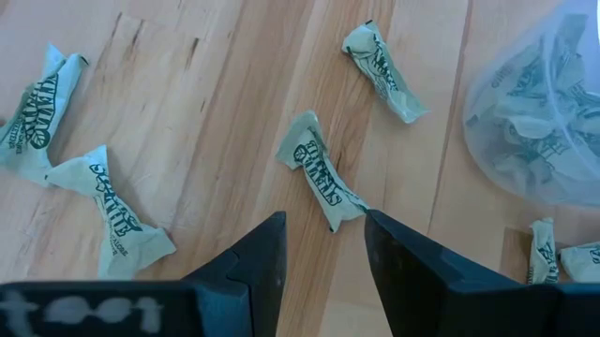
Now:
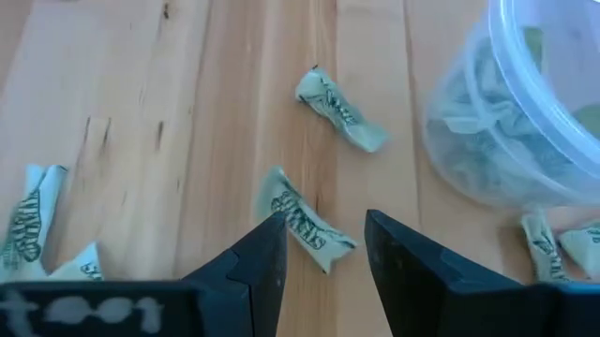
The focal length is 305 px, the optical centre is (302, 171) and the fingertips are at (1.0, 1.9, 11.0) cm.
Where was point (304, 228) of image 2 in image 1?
[323, 182]
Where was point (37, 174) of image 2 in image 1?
[56, 58]
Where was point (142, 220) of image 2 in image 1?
[157, 135]
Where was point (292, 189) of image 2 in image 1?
[320, 140]
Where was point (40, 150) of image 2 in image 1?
[65, 33]
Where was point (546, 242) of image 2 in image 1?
[549, 252]
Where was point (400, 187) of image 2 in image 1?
[425, 165]
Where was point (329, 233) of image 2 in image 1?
[346, 193]
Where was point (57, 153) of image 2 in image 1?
[82, 41]
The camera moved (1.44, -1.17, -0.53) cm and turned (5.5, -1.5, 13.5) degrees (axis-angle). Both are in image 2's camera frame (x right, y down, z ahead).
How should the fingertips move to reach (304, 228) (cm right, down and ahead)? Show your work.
Same point in image 1: (323, 182)
Lens distortion: small
With the camera's turn undone = (323, 182) rotated by (-5.5, 1.5, -13.5) degrees = (337, 205)
Disparity in x = 337 - 304 = 33 px
Pixels from centre = 337 - 302 = 35 px
Depth = (focal length * move right - pixels from centre * move ahead) / disparity = (305 * 1.44 - 35 * (-0.53)) / 33 = (439.2 - (-18.55)) / 33 = 457.75 / 33 = 13.9 cm
Right of the camera = (x - centre x) * depth / focal length = (304 - 302) * 13.9 / 305 = 0.1 cm
Down from the camera = (y - centre y) * depth / focal length = (228 - 171) * 13.9 / 305 = 2.6 cm
Offset = (right, down, depth) - fingertips = (0.1, 2.6, 13.9) - (1.0, 1.9, 11.0) = (-0.9, 0.7, 2.9) cm
Would closing now pinch that exact spot? no
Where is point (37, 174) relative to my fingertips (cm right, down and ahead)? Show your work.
Same point in image 1: (56, 58)
Lens distortion: small
With the camera's turn undone = (56, 58) rotated by (-5.5, 1.5, -13.5) degrees = (59, 148)
Disparity in y = 148 - 174 = -26 px
Pixels from centre = 148 - 171 = -23 px
Depth = (focal length * move down - pixels from centre * move ahead) / disparity = (305 * (-1.17) - (-23) * (-0.53)) / (-26) = (-356.85 - 12.19) / (-26) = -369.04 / (-26) = 14.2 cm
Right of the camera: about -12.5 cm
Down from the camera: about 0.1 cm
Offset = (right, down, depth) - fingertips = (-12.5, 0.1, 14.2) - (1.0, 1.9, 11.0) = (-13.5, -1.8, 3.2) cm
Would closing now pinch that exact spot? no
